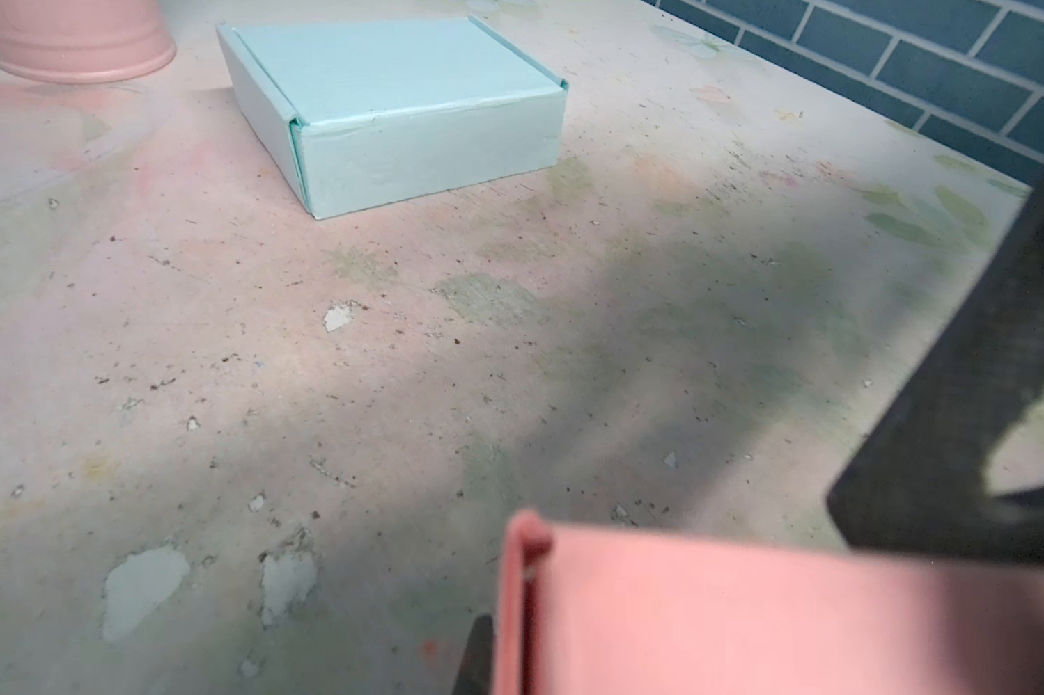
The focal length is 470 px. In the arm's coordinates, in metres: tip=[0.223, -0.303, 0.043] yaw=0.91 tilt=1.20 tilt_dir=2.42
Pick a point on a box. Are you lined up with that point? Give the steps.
Box: at (388, 111)
Spot straight below the gripper: (503, 635)
Error right in the image ≈ -0.054 m
Error up in the image ≈ 0.197 m
Image right, in the arm's axes = (cos(yaw), sin(yaw)) = (cos(0.91), sin(0.91)) = (0.614, 0.790)
Image up, in the arm's axes = (-sin(yaw), cos(yaw)) = (-0.790, 0.614)
Move = error right * image right + error up * image up = -0.054 * (0.614, 0.790) + 0.197 * (-0.790, 0.614) = (-0.189, 0.078) m
Goal = tip + move = (0.223, -0.303) + (-0.189, 0.078) = (0.034, -0.225) m
Distance to move = sqrt((-0.189)^2 + 0.078^2) = 0.204 m
Lined up (within 0.02 m)? 0.204 >= 0.02, so no
